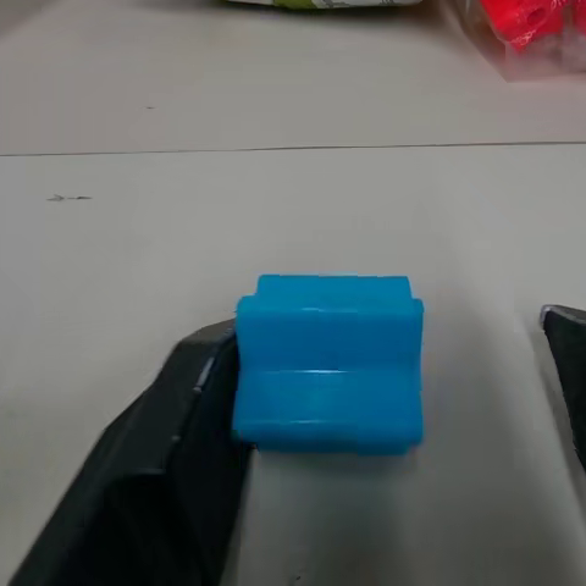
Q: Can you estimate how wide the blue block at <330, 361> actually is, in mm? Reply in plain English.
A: Measured across, the blue block at <330, 361> comes to 32 mm.
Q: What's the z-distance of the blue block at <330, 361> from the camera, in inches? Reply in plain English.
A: The z-distance from the camera to the blue block at <330, 361> is 3.3 in.
